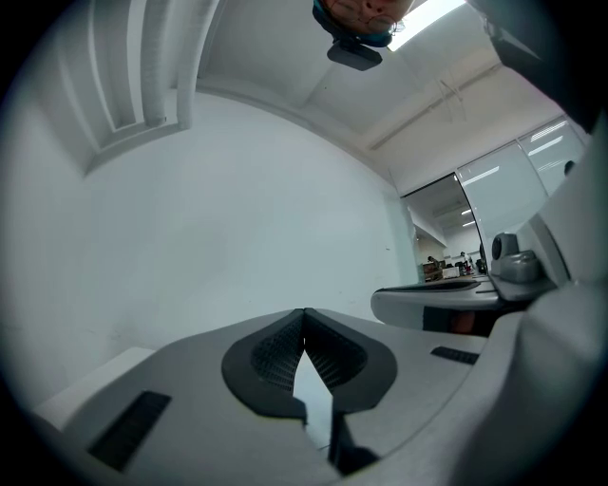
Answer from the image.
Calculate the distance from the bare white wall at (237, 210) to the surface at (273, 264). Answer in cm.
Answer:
30.5 cm
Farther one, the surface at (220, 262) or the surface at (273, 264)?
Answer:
the surface at (273, 264)
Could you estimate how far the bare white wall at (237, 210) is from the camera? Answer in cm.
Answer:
62.8 cm
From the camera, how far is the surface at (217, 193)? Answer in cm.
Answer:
58.6 cm
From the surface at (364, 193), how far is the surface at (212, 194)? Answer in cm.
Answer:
120.8 cm
